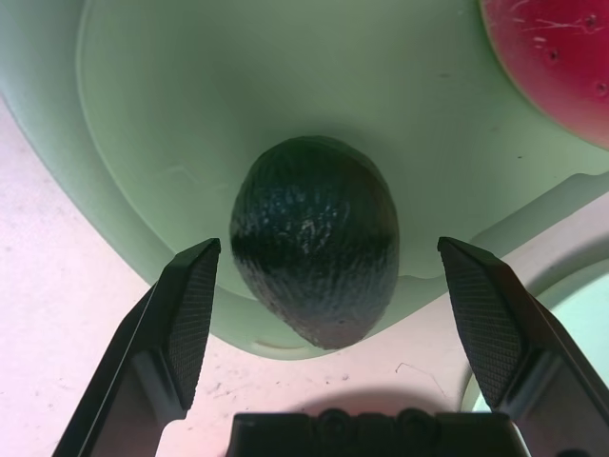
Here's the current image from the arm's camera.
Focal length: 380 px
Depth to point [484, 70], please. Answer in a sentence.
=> The camera is separated from point [484, 70] by 6.2in.
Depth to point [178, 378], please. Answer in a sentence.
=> The camera is separated from point [178, 378] by 3.2in.
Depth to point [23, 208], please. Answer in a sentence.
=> The camera is separated from point [23, 208] by 5.7in.
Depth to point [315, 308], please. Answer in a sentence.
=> The camera is separated from point [315, 308] by 4.7in.
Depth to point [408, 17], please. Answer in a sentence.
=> The camera is separated from point [408, 17] by 5.7in.
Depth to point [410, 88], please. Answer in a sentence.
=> The camera is separated from point [410, 88] by 6.1in.
